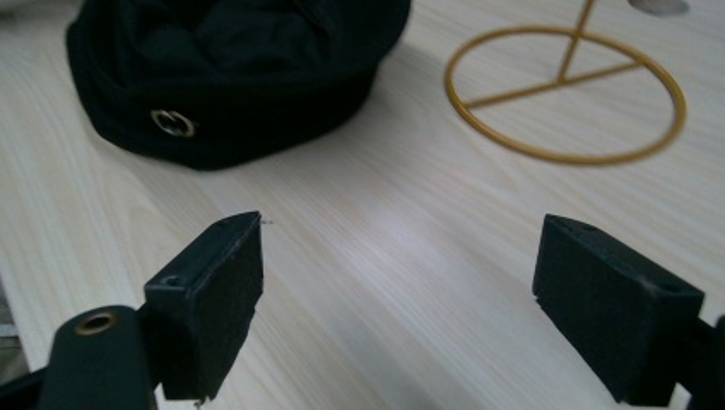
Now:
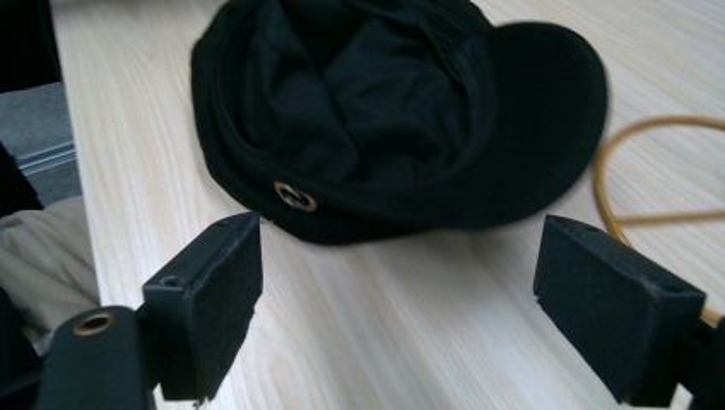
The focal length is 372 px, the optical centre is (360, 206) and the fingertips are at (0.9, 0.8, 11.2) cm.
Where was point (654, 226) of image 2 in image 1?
[495, 104]
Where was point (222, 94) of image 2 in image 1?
[95, 57]
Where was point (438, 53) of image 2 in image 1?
[299, 7]
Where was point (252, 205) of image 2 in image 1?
[140, 148]
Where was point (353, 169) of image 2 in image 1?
[224, 86]
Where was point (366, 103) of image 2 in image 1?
[235, 49]
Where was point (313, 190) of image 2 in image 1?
[186, 106]
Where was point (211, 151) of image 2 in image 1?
[94, 109]
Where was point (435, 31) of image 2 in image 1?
out of view
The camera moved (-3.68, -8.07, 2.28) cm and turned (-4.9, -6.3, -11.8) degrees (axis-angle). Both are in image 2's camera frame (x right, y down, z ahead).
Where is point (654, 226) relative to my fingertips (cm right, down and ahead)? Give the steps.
Same point in image 1: (495, 104)
Lens distortion: small
Without the rotation = (495, 104) rotated by (4.9, 6.3, 11.8) degrees = (571, 100)
Shift in y = 100 - 226 = -126 px
Pixels from centre = 100 - 206 = -106 px
Depth = (focal length * move down - pixels from centre * move ahead) / shift = (372 * (-8.07) - (-106) * 2.28) / (-126) = (-3002.04 - (-241.68)) / (-126) = -2760.36 / (-126) = 21.9 cm
Right of the camera = (x - centre x) * depth / focal length = (654 - 360) * 21.9 / 372 = 17.3 cm
Down from the camera = (y - centre y) * depth / focal length = (226 - 206) * 21.9 / 372 = 1.2 cm
Offset = (right, down, depth) - fingertips = (17.3, 1.2, 21.9) - (0.9, 0.8, 11.2) = (16.4, 0.4, 10.7) cm
Is that point where the fingertips would close? no
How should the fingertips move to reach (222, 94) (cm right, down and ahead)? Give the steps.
Same point in image 1: (95, 57)
Lens distortion: small
Without the rotation = (95, 57) rotated by (4.9, 6.3, 11.8) degrees = (180, -17)
Shift in y = -17 - 94 = -111 px
Pixels from centre = -17 - 206 = -223 px
Depth = (focal length * move down - pixels from centre * move ahead) / shift = (372 * (-8.07) - (-223) * 2.28) / (-111) = (-3002.04 - (-508.44)) / (-111) = -2493.6 / (-111) = 22.5 cm
Right of the camera = (x - centre x) * depth / focal length = (222 - 360) * 22.5 / 372 = -8.3 cm
Down from the camera = (y - centre y) * depth / focal length = (94 - 206) * 22.5 / 372 = -6.8 cm
Offset = (right, down, depth) - fingertips = (-8.3, -6.8, 22.5) - (0.9, 0.8, 11.2) = (-9.2, -7.6, 11.3) cm
Is that point where the fingertips would close? no
